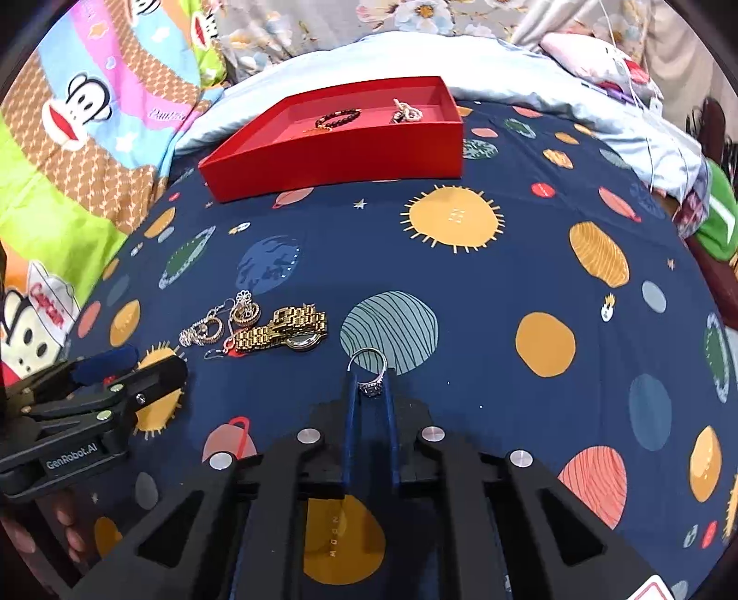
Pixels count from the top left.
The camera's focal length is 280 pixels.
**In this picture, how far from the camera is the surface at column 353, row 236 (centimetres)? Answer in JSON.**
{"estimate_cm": 18.8}

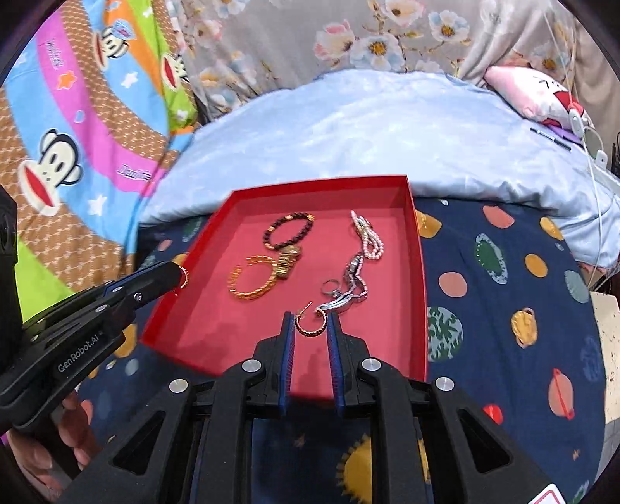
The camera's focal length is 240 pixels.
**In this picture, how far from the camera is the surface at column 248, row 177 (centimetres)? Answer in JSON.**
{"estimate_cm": 37.7}

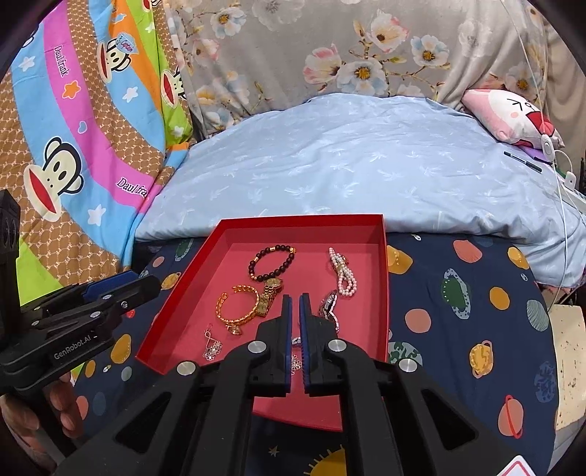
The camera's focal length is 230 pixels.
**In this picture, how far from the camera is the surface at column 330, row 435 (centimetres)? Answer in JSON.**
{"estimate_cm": 14.3}

